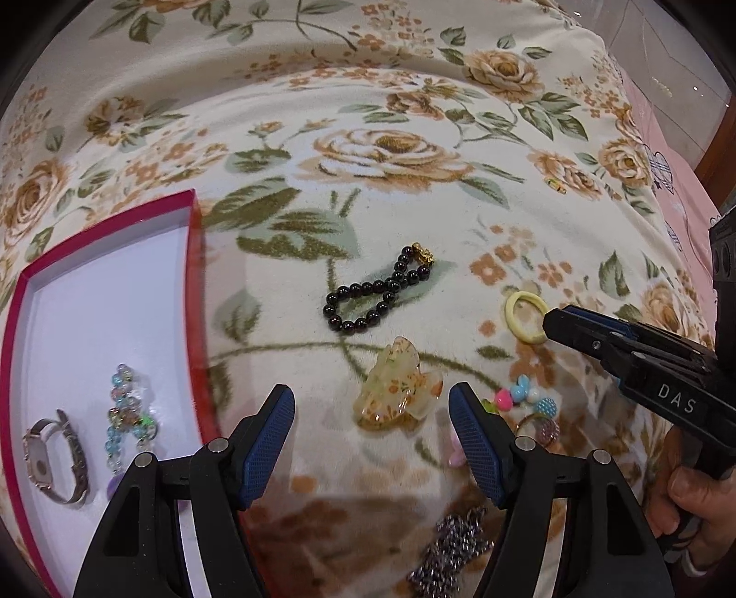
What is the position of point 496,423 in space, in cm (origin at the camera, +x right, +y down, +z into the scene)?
(4.1, 3.6, 8.4)

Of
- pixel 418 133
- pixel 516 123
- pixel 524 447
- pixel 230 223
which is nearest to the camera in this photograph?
pixel 524 447

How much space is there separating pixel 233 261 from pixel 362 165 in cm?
13.7

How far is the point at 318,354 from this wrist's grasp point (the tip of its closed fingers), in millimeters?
35

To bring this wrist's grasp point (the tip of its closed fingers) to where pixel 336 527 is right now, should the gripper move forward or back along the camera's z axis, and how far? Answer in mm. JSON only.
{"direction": "back", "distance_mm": 29}

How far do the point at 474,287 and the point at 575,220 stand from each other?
18.5cm

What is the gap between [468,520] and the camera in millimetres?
105

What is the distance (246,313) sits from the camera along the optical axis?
0.501 feet

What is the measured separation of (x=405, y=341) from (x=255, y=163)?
212mm

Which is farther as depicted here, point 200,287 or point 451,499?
point 200,287

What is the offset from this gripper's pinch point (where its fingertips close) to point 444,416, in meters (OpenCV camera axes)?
(0.037, 0.017, 0.003)

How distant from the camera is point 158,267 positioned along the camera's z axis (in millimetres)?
151

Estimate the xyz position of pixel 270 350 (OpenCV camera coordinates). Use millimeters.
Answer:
(-54, 19, 144)

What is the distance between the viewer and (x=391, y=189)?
0.695 ft

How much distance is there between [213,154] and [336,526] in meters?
0.32

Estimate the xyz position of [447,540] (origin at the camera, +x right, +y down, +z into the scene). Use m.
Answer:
(0.036, 0.108, 0.100)

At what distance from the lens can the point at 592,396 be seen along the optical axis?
14.3 cm

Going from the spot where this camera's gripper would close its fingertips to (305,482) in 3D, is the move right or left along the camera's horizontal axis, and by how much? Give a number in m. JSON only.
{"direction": "left", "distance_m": 0.030}

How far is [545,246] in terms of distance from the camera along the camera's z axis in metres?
0.21

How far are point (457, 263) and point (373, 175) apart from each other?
10.5cm

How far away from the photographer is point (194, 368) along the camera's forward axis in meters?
0.11

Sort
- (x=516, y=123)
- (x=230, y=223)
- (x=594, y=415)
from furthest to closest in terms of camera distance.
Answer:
(x=516, y=123)
(x=230, y=223)
(x=594, y=415)

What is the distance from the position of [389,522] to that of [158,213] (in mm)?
242

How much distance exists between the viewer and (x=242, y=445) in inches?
2.91

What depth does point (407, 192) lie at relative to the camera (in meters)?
0.21

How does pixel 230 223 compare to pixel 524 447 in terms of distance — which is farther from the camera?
pixel 230 223

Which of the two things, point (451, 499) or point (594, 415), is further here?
point (594, 415)
